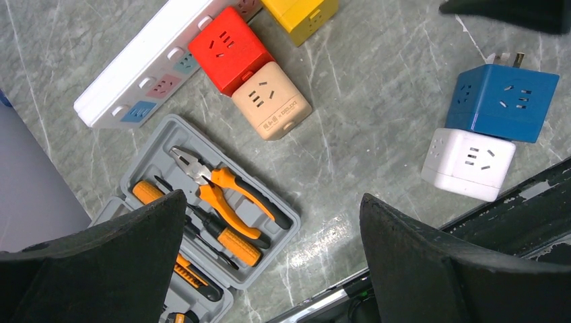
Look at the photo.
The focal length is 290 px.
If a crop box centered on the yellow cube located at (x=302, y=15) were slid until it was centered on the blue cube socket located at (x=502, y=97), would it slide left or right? right
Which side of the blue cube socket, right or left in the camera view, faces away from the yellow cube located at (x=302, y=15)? right
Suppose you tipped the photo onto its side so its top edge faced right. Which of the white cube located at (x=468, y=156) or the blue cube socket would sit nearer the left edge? the white cube
